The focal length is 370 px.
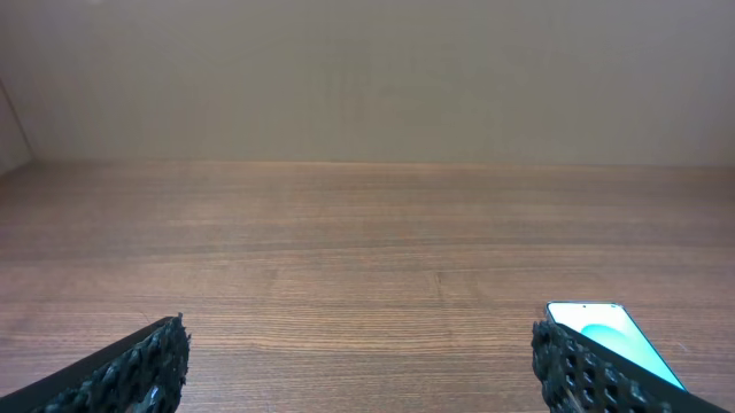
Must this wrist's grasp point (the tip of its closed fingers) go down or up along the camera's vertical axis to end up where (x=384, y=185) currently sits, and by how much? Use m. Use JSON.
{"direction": "up", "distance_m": 0.067}

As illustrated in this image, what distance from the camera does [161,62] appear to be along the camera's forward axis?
21.52 inches

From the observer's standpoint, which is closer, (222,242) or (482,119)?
(222,242)

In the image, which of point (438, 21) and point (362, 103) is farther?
point (362, 103)

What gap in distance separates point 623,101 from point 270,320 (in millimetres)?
616

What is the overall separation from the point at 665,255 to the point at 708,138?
0.35 metres

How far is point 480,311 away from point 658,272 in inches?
8.45

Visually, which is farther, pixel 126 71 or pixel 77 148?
pixel 77 148

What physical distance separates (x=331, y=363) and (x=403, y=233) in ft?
0.64

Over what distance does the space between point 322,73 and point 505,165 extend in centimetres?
33.6

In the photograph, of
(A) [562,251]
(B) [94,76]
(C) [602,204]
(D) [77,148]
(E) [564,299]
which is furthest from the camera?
(D) [77,148]

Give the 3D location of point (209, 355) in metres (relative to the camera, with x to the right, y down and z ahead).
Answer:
(-0.126, 0.117, 0.293)

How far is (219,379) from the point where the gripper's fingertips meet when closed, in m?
0.23

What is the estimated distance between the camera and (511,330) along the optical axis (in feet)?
1.05

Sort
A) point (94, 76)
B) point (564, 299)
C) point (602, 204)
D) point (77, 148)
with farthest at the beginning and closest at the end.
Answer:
point (77, 148), point (94, 76), point (602, 204), point (564, 299)

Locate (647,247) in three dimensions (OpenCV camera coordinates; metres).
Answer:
(0.328, 0.046, 0.434)

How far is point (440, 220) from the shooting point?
0.48m

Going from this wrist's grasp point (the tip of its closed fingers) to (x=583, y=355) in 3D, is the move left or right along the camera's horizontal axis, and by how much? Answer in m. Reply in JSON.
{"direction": "right", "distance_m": 0.047}

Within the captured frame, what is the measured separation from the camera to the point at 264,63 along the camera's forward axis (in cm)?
54.8

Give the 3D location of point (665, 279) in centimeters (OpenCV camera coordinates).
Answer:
(30.9, 7.4, 38.3)

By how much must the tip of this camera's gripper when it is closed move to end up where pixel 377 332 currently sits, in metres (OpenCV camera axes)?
(0.009, 0.072, 0.222)

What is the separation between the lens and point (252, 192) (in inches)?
20.98

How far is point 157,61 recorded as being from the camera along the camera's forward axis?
54.6 centimetres

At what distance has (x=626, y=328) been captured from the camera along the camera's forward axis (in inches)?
12.27

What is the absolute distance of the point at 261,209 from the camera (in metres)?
0.49

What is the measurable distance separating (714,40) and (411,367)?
0.65 m

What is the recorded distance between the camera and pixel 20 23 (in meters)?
0.52
